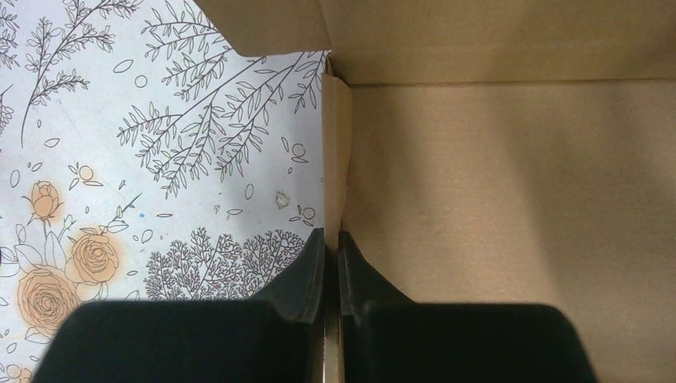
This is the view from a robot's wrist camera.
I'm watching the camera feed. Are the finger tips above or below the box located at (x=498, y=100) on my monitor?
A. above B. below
B
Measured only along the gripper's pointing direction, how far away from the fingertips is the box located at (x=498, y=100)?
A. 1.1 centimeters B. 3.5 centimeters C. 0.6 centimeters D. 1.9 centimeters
B
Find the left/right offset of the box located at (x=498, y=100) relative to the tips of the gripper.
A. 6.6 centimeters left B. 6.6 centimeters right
B
